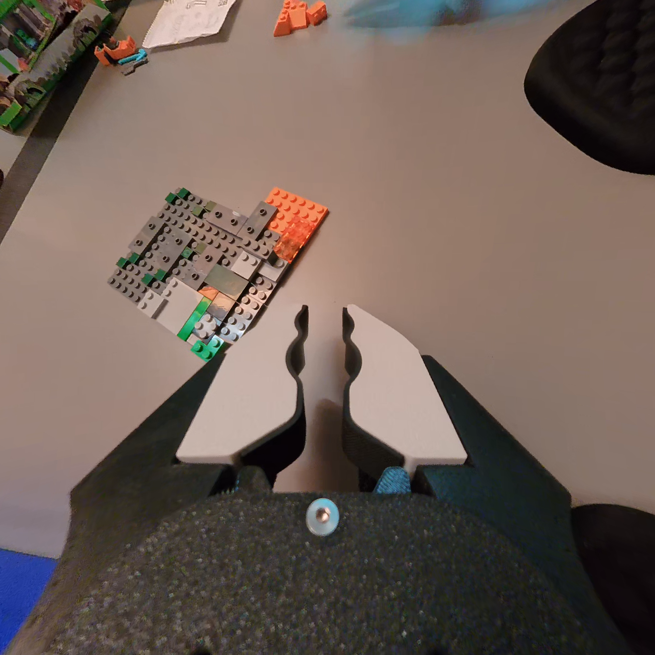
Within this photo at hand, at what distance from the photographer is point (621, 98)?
0.152 m

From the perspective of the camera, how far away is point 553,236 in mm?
157

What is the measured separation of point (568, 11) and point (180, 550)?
36.2cm

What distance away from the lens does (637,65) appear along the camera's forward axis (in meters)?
0.154

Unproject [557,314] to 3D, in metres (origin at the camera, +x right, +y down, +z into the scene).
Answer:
(0.122, -0.007, 0.146)

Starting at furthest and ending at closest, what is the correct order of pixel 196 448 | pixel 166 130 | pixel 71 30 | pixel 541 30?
pixel 71 30, pixel 166 130, pixel 541 30, pixel 196 448

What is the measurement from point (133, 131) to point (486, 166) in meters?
0.317

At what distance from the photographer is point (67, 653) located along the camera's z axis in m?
0.035

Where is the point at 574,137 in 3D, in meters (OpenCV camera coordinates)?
(0.150, -0.115, 0.167)

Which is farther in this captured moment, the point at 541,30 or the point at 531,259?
the point at 541,30

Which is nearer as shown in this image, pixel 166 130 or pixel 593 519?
pixel 593 519

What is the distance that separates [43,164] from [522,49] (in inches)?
17.48

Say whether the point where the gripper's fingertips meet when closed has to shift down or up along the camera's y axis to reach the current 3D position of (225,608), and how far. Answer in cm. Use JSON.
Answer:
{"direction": "down", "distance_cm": 4.9}

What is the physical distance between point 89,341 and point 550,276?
309 mm

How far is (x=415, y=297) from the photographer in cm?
16.5

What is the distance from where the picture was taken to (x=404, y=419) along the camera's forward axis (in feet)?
0.237

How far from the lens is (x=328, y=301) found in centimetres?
17.6

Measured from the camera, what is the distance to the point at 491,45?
0.670 feet

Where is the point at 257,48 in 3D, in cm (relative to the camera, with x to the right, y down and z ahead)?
(-6.7, -26.6, 26.2)

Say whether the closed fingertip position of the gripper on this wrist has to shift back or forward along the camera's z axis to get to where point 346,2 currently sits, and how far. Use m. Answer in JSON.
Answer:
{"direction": "forward", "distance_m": 0.110}

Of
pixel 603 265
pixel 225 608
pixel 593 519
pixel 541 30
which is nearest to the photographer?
pixel 225 608

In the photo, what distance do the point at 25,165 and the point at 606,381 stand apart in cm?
51.9

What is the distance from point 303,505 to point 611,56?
10.88 inches

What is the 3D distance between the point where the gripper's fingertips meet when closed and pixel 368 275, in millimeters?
48

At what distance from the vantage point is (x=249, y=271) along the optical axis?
18.2cm

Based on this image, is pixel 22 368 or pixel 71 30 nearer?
pixel 22 368

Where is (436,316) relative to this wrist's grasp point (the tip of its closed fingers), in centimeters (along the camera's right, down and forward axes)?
(6.4, 0.3, 1.5)
